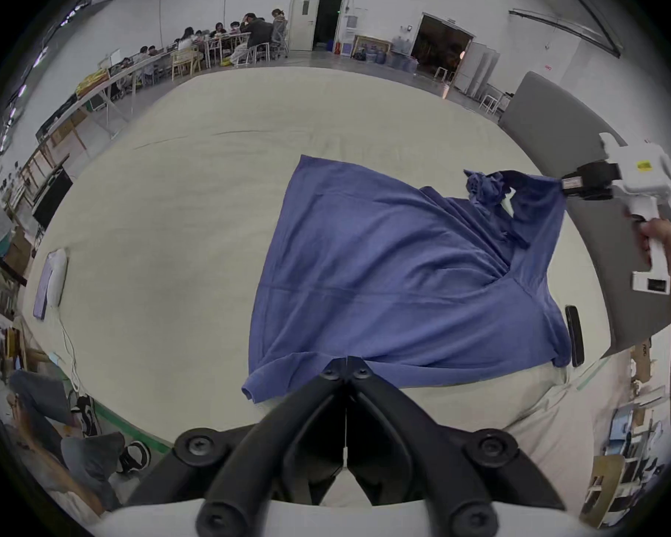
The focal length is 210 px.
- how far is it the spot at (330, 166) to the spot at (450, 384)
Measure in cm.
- 38 cm
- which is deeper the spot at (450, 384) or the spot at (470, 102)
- The spot at (470, 102)
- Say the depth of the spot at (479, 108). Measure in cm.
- 339 cm
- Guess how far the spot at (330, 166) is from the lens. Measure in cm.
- 34 cm
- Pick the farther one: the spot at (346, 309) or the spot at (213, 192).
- The spot at (213, 192)
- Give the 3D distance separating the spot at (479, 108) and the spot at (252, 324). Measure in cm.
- 632 cm
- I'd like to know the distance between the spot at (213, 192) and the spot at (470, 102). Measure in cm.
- 624 cm
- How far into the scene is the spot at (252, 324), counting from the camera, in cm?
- 21 cm
